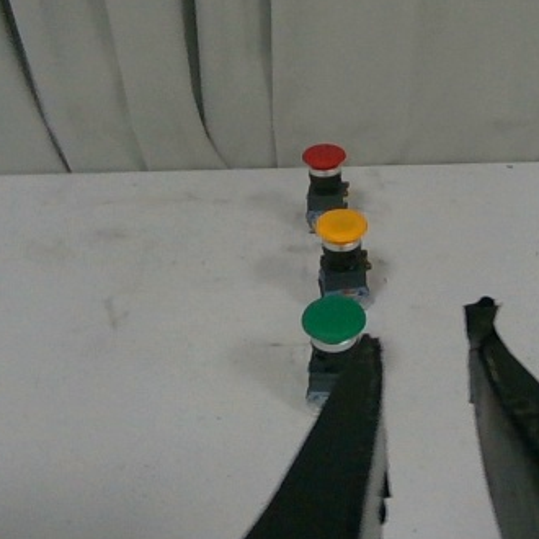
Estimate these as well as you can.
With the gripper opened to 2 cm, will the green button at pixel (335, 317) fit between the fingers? No.
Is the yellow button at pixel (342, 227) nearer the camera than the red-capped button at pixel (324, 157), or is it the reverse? The yellow button.
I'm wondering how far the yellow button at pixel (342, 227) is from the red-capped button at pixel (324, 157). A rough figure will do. About 11 cm.
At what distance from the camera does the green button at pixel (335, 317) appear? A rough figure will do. About 39 cm.
